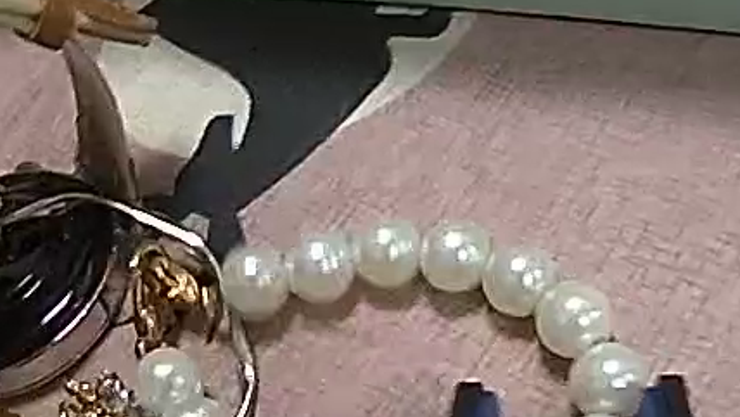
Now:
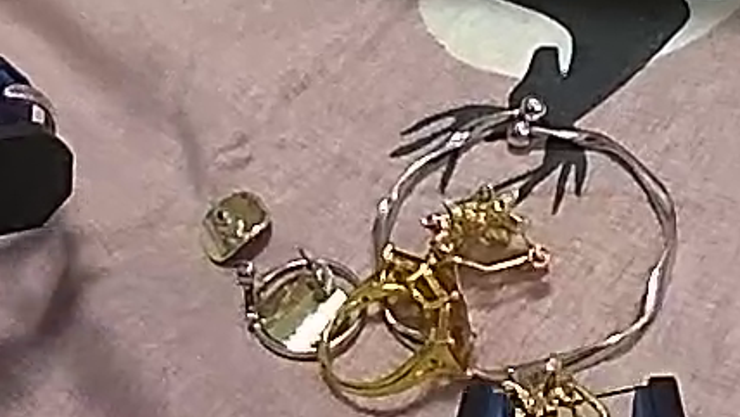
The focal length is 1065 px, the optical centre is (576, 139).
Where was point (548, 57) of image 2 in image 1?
[223, 130]
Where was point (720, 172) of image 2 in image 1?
[400, 288]
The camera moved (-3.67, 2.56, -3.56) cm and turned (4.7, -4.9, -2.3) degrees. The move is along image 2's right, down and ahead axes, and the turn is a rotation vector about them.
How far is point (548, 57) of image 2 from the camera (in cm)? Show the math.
Match in image 1: (223, 130)
Lens distortion: too large to triangulate
Depth ≈ 20.2 cm
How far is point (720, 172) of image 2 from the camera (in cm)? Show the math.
Match in image 1: (400, 288)
Lens distortion: small
Corrected for the turn = (400, 288) rotated by (-4.7, 4.9, 2.3) degrees = (483, 371)
Disparity in x = 483 - 720 = -237 px
Pixels from centre = 483 - 576 = -93 px
Depth = (focal length × move right - pixels from centre × move ahead) / disparity = (1065 × (-3.67) - (-93) × (-3.56)) / (-237) = (-3908.55 - 331.08) / (-237) = -4239.63 / (-237) = 17.9 cm
